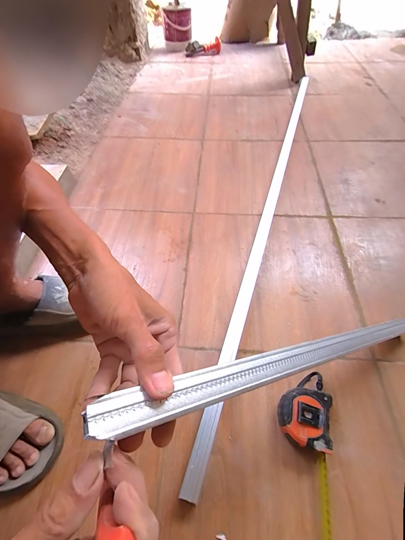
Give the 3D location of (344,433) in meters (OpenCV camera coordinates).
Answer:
(0.242, 0.278, 0.415)

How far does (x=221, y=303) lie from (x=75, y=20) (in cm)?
159.0

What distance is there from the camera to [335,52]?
138.5 centimetres

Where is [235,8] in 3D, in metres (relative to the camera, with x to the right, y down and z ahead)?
(0.187, -1.481, 1.381)

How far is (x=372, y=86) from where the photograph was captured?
1150mm

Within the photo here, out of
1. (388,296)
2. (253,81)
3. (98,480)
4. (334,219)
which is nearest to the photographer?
(98,480)

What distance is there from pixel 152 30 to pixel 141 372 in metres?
2.559

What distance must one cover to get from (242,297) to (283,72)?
4.573 ft

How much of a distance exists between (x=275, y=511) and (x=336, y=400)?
19.9 centimetres

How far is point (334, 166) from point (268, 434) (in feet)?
2.744

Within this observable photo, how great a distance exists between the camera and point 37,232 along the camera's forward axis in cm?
29.6

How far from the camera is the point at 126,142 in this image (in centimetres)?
94.2

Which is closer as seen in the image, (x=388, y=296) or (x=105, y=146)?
(x=388, y=296)

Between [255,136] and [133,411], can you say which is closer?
[133,411]

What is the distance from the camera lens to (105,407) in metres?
0.158

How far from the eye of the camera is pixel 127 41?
1312 millimetres

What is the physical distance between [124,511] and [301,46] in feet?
5.436

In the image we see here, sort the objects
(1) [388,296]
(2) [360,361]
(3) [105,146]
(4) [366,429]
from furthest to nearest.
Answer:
(3) [105,146], (1) [388,296], (2) [360,361], (4) [366,429]

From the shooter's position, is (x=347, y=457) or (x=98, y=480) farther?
(x=347, y=457)

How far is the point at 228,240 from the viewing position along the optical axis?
2.162ft

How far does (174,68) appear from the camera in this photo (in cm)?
137.2

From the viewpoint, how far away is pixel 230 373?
8.55 inches

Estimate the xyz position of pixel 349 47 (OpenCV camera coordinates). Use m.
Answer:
(0.822, -1.240, 1.362)
